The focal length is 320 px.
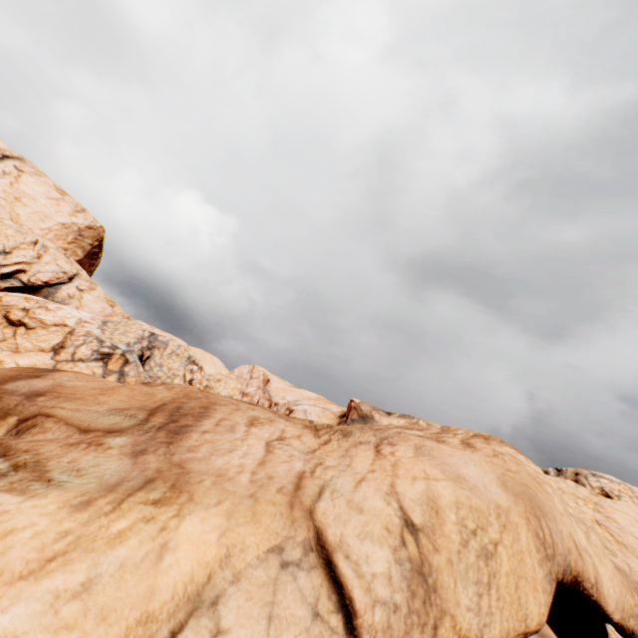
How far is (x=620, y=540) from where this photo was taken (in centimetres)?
2209

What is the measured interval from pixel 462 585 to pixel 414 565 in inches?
28.7

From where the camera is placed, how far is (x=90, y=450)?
161 inches

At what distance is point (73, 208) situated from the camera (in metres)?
56.6

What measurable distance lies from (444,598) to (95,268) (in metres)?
77.3

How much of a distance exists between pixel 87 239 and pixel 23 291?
3255 centimetres

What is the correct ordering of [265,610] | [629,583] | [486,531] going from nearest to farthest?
[265,610] → [486,531] → [629,583]

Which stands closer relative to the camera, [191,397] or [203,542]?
[203,542]

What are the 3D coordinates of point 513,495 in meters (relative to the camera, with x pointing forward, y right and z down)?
(5.82, 3.56, 3.23)

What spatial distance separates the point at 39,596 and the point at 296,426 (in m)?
6.33

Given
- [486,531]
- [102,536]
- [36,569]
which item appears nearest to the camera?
[36,569]

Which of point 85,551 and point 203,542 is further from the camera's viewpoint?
point 203,542

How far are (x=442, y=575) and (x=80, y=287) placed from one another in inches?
1618

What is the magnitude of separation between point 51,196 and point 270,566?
239 feet

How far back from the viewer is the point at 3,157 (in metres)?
52.4

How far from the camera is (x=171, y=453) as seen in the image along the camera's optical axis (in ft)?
14.9

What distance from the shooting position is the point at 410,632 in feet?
11.9

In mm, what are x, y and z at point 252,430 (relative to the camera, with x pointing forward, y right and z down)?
(6148, -1278, 2142)

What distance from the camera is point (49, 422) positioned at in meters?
4.84

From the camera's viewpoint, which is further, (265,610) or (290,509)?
(290,509)

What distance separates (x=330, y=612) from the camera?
3.40m

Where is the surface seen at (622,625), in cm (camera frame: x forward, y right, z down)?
(617, 587, 593)

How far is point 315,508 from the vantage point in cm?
455
